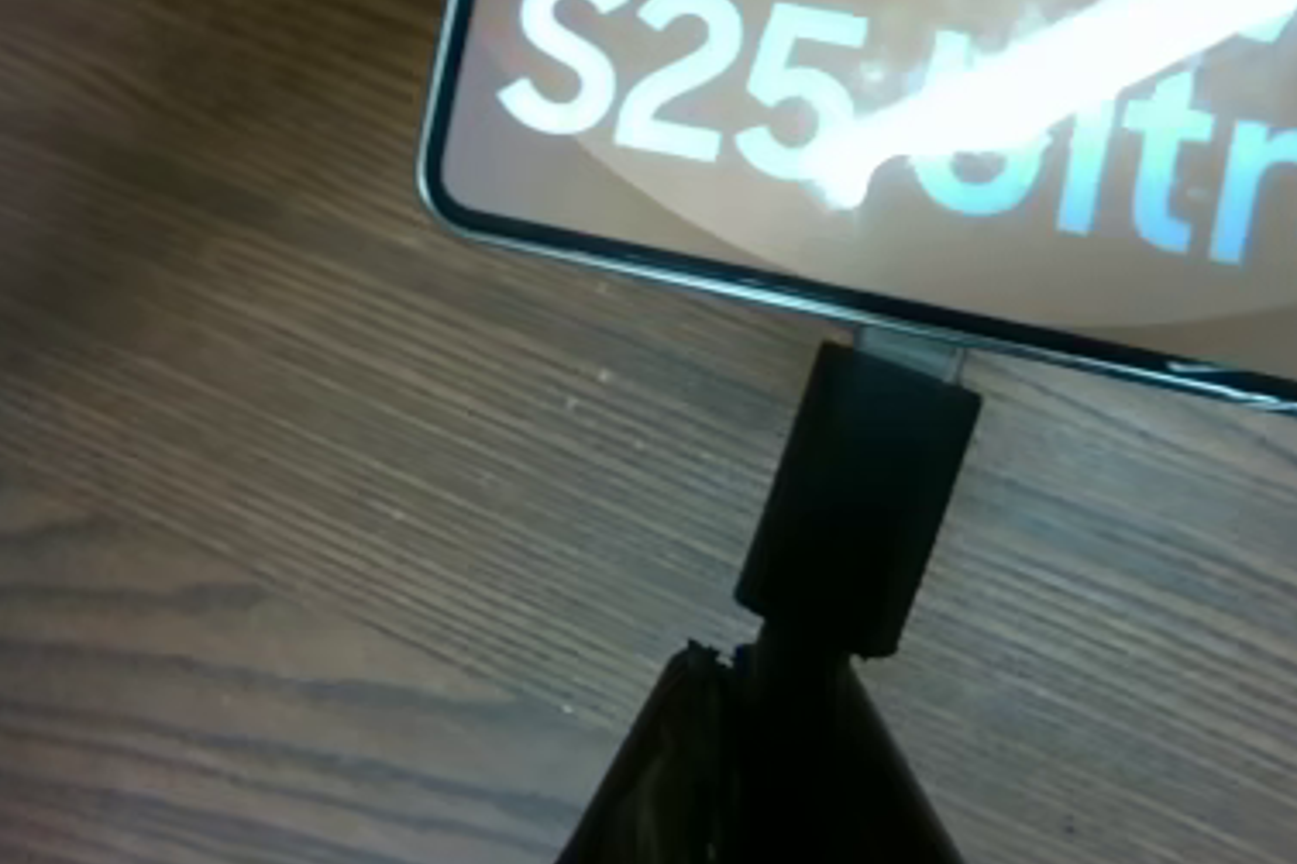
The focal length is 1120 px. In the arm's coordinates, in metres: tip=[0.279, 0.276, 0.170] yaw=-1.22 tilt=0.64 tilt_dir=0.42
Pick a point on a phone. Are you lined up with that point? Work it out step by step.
Phone: at (1023, 12)
Where the gripper would land if lowered straight down: (829, 601)
Error right in the image ≈ 0.017 m
Error up in the image ≈ 0.049 m
Image right, in the arm's axes = (cos(yaw), sin(yaw)) = (cos(-1.22), sin(-1.22)) = (0.344, -0.939)
Image up, in the arm's axes = (-sin(yaw), cos(yaw)) = (0.939, 0.344)
Move = error right · image right + error up · image up = 0.017 · (0.344, -0.939) + 0.049 · (0.939, 0.344) = (0.052, 0.001) m
Target = tip + move = (0.279, 0.276) + (0.052, 0.001) = (0.331, 0.277) m
Distance to move = √(0.052² + 0.001²) = 0.052 m
Lined up (within 0.02 m)? 0.052 ≥ 0.02, so no
